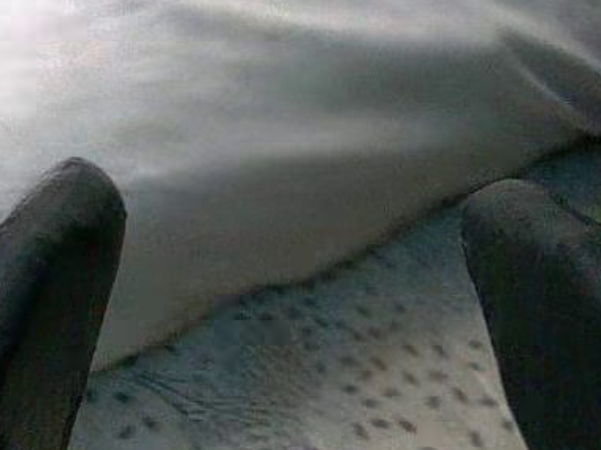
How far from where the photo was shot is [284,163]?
275 millimetres

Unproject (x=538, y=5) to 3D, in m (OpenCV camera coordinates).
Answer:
(0.133, -0.123, 0.365)

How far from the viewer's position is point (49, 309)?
70mm

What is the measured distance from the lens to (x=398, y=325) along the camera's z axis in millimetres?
368

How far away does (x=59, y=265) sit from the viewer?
0.07 meters

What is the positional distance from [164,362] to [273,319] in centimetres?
6.4

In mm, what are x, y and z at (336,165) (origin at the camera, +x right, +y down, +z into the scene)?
(16, -27, 293)

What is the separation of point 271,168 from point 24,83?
105 mm

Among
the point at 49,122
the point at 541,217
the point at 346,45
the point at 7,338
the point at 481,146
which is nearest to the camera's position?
the point at 7,338

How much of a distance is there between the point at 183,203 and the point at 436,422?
0.17 m

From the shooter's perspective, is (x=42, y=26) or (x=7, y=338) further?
(x=42, y=26)

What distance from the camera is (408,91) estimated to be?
12.18 inches

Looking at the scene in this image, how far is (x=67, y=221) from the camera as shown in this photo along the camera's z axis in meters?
0.08

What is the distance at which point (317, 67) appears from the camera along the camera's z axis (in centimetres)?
28.5

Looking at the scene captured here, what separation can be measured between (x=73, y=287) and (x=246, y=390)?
10.04 inches

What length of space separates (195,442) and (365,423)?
0.08m

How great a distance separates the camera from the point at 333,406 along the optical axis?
1.074 feet

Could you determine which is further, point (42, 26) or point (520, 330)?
point (42, 26)

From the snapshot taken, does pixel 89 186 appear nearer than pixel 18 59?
Yes

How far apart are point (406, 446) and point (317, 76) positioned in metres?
0.18

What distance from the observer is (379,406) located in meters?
0.33

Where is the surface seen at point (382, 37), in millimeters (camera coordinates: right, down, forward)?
(38, -88, 301)

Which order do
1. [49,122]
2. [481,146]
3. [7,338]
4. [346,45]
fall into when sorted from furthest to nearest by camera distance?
[481,146] > [346,45] > [49,122] > [7,338]
